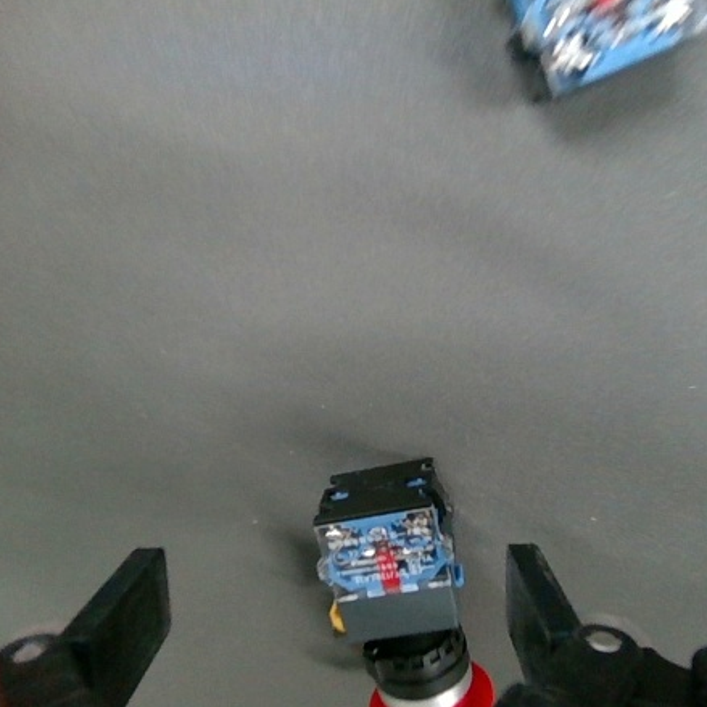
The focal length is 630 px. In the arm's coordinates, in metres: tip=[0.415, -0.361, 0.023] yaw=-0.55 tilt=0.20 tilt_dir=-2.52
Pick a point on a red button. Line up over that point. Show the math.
Red button: at (393, 580)
Spot straight below the gripper: (339, 590)
Error right in the image ≈ 0.015 m
Error up in the image ≈ 0.008 m
Image right, in the arm's axes = (cos(yaw), sin(yaw)) = (cos(-0.55), sin(-0.55)) = (0.853, -0.523)
Image up, in the arm's axes = (-sin(yaw), cos(yaw)) = (0.523, 0.853)
Move = error right * image right + error up * image up = 0.015 * (0.853, -0.523) + 0.008 * (0.523, 0.853) = (0.017, -0.001) m
Goal = tip + move = (0.415, -0.361) + (0.017, -0.001) = (0.432, -0.362) m
Length of the move = sqrt(0.017^2 + (-0.001)^2) = 0.017 m
Lined up before moving (within 0.02 m)? 0.017 < 0.02, so yes
